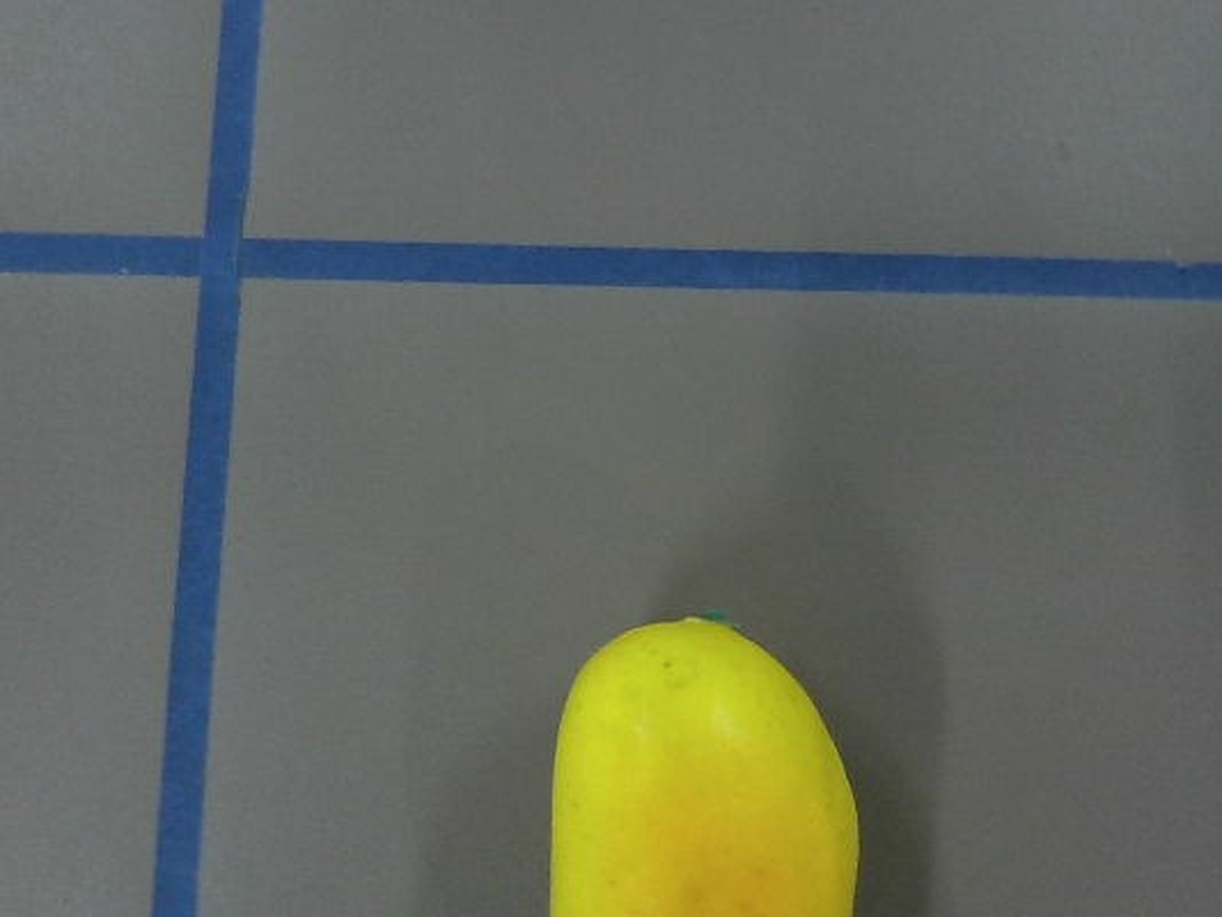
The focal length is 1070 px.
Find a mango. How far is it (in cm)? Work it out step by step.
Pixel: (702, 796)
Endpoints: (555, 766), (842, 766)
Span in the image = 842 - 555 = 287 px
Actual span ≈ 5.5 cm
Distance from the camera = focal length · actual span / span in the image = 1070 · 5.5 / 287 = 20.5 cm
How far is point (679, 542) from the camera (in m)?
0.25
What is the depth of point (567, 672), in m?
0.25
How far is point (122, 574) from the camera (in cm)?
24.7
